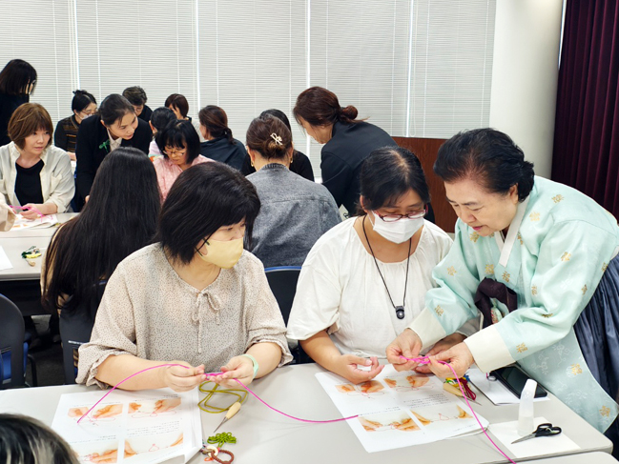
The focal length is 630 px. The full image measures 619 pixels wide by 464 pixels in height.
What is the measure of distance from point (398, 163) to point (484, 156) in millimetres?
290

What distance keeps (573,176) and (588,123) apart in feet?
1.84

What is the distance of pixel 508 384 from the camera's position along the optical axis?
1.70m

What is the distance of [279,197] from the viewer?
107 inches

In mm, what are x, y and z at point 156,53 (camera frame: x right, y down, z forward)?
(-1457, -1702, 6028)

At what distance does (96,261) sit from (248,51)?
454 cm

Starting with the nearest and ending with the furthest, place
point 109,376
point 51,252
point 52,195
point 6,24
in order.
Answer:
point 109,376 < point 51,252 < point 52,195 < point 6,24

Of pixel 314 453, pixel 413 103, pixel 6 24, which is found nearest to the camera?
pixel 314 453

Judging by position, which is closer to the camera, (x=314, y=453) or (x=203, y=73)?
(x=314, y=453)

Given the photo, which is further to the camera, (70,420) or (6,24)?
(6,24)

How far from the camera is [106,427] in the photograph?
1.45 metres

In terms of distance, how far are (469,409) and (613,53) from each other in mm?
5329

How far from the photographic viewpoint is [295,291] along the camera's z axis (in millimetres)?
2302

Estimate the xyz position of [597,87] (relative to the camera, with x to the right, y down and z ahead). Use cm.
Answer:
(271, -137, 604)

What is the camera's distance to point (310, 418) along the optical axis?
1.52m

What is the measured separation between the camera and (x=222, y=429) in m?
1.47

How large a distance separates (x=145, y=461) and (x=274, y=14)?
5572mm

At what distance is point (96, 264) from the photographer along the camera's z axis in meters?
2.12

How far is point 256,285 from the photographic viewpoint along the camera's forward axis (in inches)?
72.5

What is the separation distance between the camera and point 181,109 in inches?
207

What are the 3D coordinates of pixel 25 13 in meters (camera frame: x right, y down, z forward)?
(-2.54, -1.95, 5.63)

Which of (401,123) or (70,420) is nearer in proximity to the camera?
(70,420)

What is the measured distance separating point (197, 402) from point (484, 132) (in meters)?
1.00
